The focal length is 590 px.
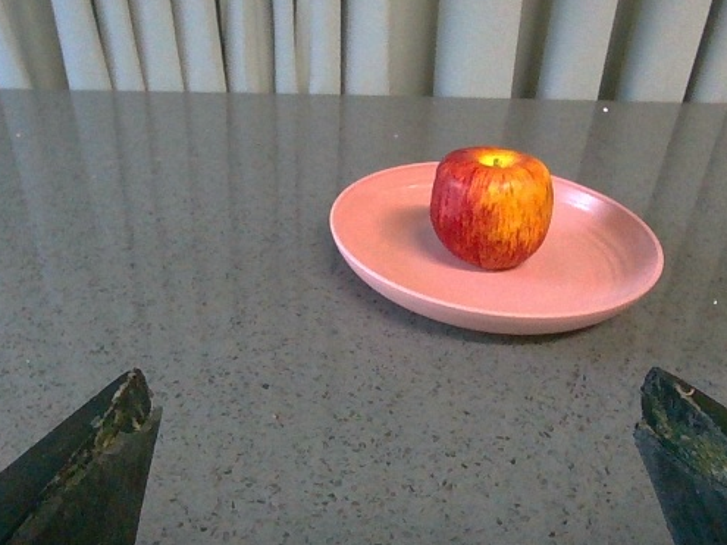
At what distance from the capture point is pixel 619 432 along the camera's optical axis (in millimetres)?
256

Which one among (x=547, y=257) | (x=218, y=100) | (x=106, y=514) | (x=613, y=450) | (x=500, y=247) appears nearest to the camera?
(x=106, y=514)

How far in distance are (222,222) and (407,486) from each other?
24.6 cm

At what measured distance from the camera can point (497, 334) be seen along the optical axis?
1.017 ft

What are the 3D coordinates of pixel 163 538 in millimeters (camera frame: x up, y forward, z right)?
(-92, 201, -69)

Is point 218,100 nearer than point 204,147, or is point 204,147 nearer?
point 204,147

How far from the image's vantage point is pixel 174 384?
0.266 meters

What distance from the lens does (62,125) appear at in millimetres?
575

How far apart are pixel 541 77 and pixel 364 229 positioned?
483 mm

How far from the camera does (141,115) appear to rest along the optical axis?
24.07 inches

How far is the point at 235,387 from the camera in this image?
0.267 metres

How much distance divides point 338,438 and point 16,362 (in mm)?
161

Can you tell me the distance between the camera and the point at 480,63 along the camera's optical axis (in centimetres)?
70.3

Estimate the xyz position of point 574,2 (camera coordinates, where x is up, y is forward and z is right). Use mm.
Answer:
(310, 670, 242)

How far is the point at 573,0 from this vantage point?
670mm

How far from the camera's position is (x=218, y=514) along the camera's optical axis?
0.210 meters

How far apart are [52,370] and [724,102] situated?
0.807m

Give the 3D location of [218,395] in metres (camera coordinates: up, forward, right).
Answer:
(-0.055, 0.261, -0.065)

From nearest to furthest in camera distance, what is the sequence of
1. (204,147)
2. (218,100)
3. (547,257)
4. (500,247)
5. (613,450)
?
(613,450)
(500,247)
(547,257)
(204,147)
(218,100)

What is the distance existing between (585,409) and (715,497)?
19.1cm

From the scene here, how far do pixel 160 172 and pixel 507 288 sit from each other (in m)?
0.303

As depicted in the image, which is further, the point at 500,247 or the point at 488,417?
the point at 500,247

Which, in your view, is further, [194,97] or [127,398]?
[194,97]
